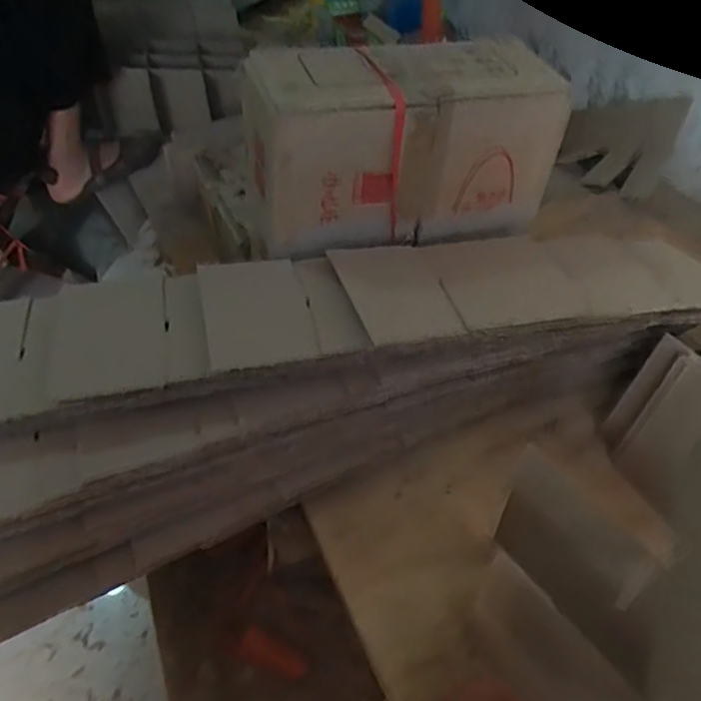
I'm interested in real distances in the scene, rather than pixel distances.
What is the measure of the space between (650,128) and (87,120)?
3.123 ft

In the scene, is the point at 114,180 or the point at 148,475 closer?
the point at 148,475

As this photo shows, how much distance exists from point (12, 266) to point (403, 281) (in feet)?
3.035

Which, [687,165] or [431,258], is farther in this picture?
[687,165]

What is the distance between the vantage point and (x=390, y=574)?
508 mm

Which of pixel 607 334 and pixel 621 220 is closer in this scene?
pixel 607 334

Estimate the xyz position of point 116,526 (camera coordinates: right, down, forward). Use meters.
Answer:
(-0.177, 0.133, 0.462)

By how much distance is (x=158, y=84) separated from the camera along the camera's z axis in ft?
3.932

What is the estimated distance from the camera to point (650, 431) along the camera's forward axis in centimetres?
54.3

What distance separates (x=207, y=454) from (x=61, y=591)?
0.144 metres

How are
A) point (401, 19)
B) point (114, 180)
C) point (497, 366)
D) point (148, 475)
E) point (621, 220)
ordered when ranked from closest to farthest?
1. point (148, 475)
2. point (497, 366)
3. point (621, 220)
4. point (114, 180)
5. point (401, 19)

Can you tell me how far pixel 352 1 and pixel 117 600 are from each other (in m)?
1.299

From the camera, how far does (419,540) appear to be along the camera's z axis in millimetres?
532

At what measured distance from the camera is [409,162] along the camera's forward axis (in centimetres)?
53.2

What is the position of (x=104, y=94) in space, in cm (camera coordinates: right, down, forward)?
(-45.2, -47.1, 112.0)

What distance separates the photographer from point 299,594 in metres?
0.559

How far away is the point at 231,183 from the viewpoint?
85.1cm

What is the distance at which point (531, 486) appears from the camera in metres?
0.472

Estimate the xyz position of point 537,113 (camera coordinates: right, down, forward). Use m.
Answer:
(0.165, -0.209, 0.536)

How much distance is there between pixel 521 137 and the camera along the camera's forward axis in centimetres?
55.1

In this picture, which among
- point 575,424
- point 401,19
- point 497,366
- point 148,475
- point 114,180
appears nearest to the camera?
point 148,475

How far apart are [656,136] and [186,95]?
0.903 meters

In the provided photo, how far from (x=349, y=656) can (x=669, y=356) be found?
38.4 cm
